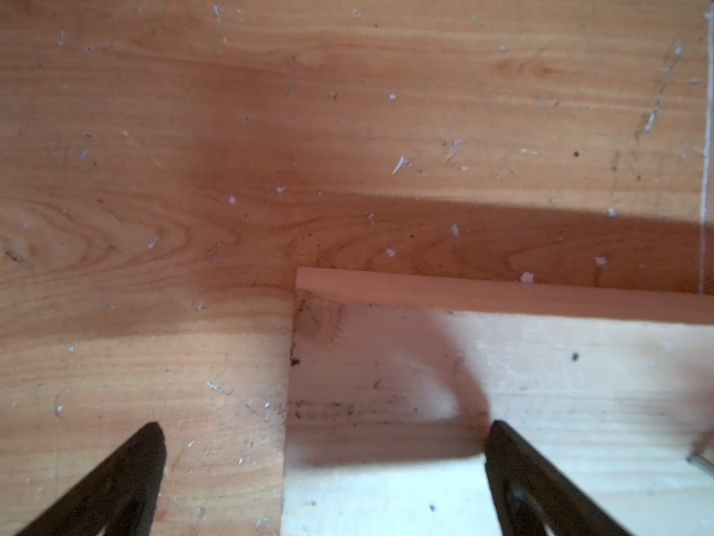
Question: Can you tell me whether the point at x=634, y=107 or the point at x=297, y=59 is closer to the camera?
Answer: The point at x=297, y=59

Question: What distance separates the point at x=211, y=519 from the camera?
Answer: 13.6 cm

Question: What depth does the camera see the point at x=18, y=501 at?
Answer: 12.1 cm

Question: Depth reading at the point at x=110, y=342?
Answer: 11.6 cm

